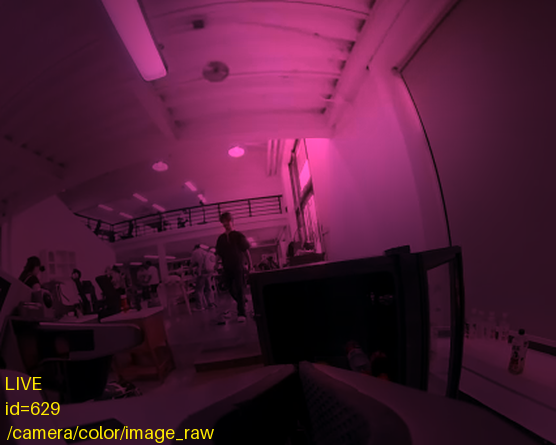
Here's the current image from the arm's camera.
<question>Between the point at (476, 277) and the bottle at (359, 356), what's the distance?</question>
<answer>Around 1.20 m.</answer>
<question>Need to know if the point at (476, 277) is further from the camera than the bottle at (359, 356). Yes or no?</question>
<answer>Yes.</answer>
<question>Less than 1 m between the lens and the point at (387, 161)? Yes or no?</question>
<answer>No.</answer>
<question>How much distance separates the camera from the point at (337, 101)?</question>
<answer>Around 2.38 m.</answer>
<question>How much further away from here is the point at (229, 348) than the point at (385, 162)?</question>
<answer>Around 0.64 m.</answer>
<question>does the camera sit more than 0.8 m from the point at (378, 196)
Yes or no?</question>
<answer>Yes.</answer>
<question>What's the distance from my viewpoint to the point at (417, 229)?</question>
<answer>Around 1.32 m.</answer>
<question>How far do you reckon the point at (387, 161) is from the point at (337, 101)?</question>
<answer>Around 1.25 m.</answer>
